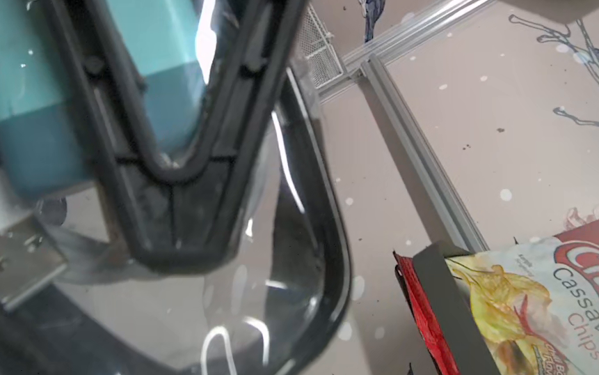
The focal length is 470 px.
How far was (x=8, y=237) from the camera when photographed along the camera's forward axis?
3.18 inches

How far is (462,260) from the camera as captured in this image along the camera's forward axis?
0.591 m

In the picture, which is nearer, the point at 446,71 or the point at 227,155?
the point at 227,155

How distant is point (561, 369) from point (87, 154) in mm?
524

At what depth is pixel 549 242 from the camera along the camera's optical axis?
1.943 feet

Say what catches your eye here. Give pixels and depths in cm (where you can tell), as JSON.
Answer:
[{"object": "clear black-rimmed case", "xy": [84, 312]}, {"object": "teal charger", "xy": [12, 56], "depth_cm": 6.9}, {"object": "USB plug", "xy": [5, 240], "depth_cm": 8.1}]

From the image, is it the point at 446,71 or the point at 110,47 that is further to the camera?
the point at 446,71

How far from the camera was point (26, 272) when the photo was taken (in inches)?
3.23

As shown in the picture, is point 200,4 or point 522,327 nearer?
point 200,4

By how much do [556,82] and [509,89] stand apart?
0.201ft

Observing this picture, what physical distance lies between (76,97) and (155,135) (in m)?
0.013

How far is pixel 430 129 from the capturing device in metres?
0.794

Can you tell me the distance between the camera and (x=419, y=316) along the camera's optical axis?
53.3cm

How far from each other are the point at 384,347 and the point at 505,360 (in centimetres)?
22.1

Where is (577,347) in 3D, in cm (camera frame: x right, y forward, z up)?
(26.5, 51.2, -14.0)

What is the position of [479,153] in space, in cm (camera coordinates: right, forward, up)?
(26.7, 74.7, 5.3)

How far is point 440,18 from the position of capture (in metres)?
0.843

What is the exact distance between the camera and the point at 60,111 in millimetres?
71
